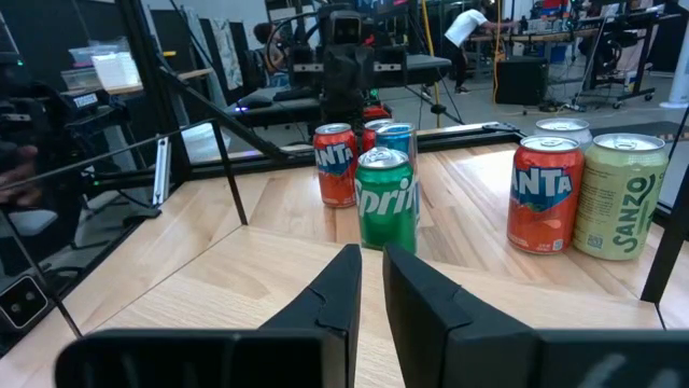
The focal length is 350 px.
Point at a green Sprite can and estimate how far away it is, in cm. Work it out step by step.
Position in the image: (384, 199)
Opposite edges: (356, 199), (418, 199)
Apparent size = 418 - 356 = 62 px
Actual size ≈ 6.4 cm
Depth = focal length × actual size / apparent size = 350 × 6.4 / 62 = 36.1 cm
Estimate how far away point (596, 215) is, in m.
0.348
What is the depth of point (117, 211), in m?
0.667
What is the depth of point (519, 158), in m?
0.361
